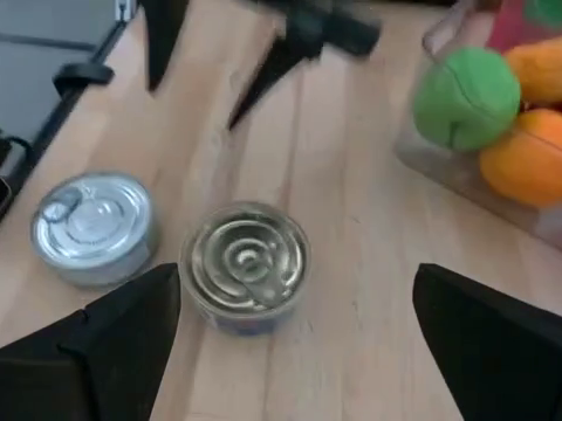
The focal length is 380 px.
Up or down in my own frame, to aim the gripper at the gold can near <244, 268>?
It's down in the gripper's frame.
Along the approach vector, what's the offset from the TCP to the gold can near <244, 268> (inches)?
About 4.4 inches along the axis.
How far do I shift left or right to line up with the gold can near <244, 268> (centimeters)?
Estimate: 2.0 centimeters to the left.
